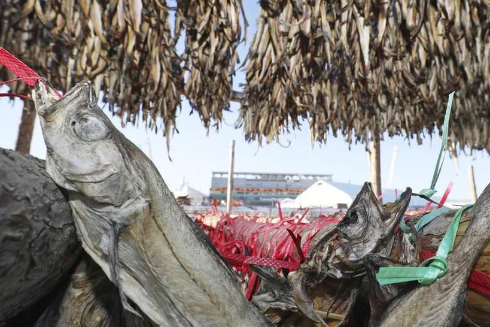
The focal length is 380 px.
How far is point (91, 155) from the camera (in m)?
0.227
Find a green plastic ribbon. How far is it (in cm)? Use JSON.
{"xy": [446, 242], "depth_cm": 25.7}
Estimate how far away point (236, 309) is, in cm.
25.2
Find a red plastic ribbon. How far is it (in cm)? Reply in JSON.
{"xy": [482, 282], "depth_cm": 24.6}
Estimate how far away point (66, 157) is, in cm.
22.4
